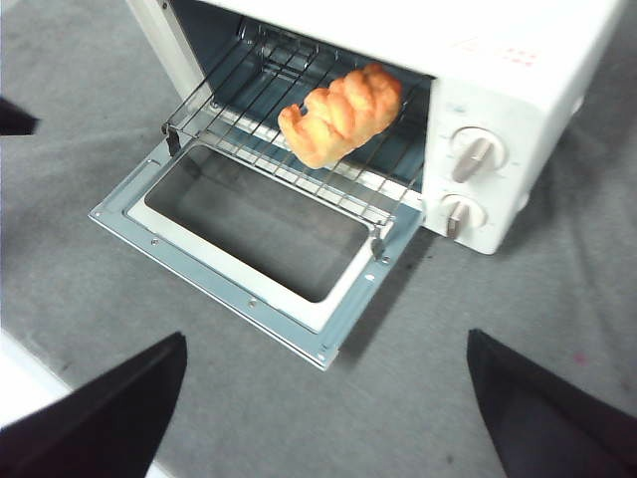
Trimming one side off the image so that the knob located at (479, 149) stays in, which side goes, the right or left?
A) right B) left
B
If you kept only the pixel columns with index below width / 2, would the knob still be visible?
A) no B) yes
A
